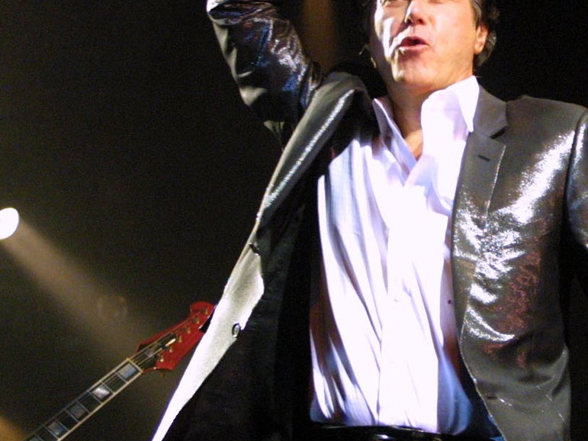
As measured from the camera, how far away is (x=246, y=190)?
7449 millimetres

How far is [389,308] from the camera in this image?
2.15 m

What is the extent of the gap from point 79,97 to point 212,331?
5.06 m

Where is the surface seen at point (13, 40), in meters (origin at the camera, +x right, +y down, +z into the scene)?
(-1.58, -1.02, 6.82)

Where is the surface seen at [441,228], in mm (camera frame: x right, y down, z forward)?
(292, 15, 2240)

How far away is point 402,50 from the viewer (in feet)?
8.09

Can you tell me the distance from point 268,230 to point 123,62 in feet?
16.0

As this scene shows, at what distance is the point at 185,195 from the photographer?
7490 mm

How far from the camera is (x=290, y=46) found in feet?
8.82

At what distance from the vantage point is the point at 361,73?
8.50 feet

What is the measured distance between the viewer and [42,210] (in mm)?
7287

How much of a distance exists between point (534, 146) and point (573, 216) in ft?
0.55

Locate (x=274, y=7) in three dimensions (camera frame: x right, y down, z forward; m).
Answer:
(-0.04, -0.50, 2.74)

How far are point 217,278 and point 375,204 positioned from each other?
5249 millimetres

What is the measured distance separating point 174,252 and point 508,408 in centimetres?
570

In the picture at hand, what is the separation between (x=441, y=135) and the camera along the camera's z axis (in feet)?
7.78

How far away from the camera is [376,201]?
231 cm
